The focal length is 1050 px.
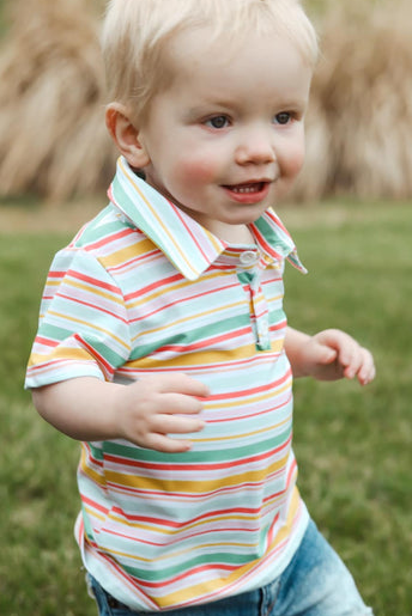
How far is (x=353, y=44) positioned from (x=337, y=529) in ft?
24.3

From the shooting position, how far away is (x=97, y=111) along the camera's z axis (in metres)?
9.45

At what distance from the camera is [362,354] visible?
6.55ft

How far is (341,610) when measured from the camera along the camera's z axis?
6.46 ft

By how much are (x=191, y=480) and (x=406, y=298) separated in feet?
13.6

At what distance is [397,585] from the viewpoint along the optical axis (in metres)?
2.78

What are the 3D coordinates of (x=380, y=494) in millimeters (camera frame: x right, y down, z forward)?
(558, 599, 3370)

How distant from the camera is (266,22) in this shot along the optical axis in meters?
1.63

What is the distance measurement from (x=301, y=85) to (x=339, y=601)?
952mm

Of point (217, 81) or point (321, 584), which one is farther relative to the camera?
point (321, 584)

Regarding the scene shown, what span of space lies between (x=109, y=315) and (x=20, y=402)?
2.46m

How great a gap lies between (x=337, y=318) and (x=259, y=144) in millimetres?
3618

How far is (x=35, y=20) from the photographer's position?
9.60m

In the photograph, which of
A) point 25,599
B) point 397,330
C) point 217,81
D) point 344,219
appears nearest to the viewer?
point 217,81

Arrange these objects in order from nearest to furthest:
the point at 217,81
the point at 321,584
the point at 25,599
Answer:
the point at 217,81 < the point at 321,584 < the point at 25,599

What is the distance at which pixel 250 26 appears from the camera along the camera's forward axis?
5.30 feet

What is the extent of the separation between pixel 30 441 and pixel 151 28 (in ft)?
7.39

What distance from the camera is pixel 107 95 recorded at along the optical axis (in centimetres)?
180

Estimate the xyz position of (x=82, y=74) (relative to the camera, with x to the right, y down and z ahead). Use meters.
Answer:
(-1.12, -2.11, 9.57)

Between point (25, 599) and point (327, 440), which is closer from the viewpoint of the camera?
point (25, 599)

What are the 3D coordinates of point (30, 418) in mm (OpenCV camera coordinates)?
(-640, 402, 3836)

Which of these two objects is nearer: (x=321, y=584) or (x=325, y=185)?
(x=321, y=584)

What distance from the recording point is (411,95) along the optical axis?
32.8 ft
